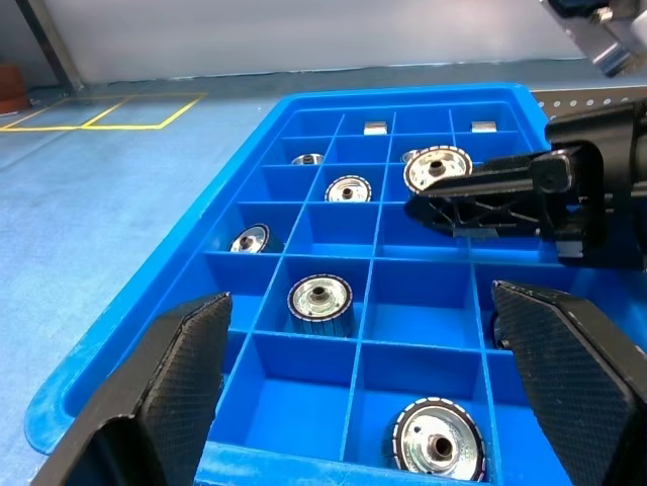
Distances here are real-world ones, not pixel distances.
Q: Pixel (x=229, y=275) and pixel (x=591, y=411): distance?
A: Best guess: 20.9 cm.
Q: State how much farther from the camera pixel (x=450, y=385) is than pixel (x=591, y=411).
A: I'd say 12.1 cm.
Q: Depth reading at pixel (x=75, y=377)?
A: I'd estimate 15.3 cm.
